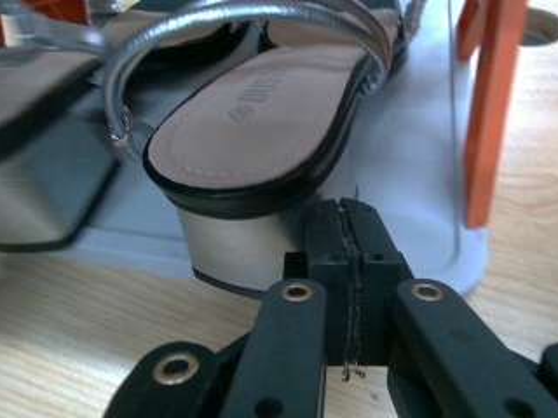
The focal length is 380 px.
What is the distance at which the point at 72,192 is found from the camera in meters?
0.147

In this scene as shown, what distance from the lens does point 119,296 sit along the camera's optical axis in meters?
0.150

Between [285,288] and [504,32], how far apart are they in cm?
10.5

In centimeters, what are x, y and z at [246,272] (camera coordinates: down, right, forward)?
(1.6, -0.8, 9.9)

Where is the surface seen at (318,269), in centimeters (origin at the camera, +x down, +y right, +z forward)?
(1.2, 0.8, 7.5)

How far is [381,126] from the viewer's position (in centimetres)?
17.4

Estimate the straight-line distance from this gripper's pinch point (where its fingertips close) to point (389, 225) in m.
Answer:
0.037

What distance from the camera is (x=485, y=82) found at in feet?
0.395

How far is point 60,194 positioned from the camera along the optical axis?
0.464 ft

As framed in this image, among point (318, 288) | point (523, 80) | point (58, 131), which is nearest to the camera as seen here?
point (318, 288)

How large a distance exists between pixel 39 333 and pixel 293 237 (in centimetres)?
11.3

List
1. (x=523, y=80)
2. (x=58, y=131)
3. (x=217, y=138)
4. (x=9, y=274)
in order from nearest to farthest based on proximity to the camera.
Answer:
(x=217, y=138) < (x=58, y=131) < (x=9, y=274) < (x=523, y=80)

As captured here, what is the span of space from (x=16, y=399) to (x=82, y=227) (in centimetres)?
6.4

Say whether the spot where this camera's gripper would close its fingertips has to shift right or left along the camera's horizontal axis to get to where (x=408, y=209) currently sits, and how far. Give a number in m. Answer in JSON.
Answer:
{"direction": "right", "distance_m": 0.033}

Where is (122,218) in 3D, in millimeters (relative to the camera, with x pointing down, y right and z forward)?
(4, -65, 164)

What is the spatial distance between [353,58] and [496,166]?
62 millimetres

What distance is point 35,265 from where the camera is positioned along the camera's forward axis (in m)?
0.167

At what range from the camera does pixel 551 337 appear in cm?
11.4

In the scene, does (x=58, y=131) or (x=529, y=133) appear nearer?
(x=58, y=131)

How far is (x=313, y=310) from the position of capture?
6.4cm

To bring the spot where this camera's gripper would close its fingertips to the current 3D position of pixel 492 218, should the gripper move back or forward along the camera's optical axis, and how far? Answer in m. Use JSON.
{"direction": "forward", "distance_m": 0.032}

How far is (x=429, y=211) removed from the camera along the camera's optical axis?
5.50 inches

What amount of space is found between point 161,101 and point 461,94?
15.7 cm

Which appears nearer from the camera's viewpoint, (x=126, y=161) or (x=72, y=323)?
(x=72, y=323)

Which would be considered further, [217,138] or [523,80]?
[523,80]

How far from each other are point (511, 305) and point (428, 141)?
7.6 centimetres

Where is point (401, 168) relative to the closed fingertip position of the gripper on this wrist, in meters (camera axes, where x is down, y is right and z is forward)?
(-0.024, 0.035, 0.045)
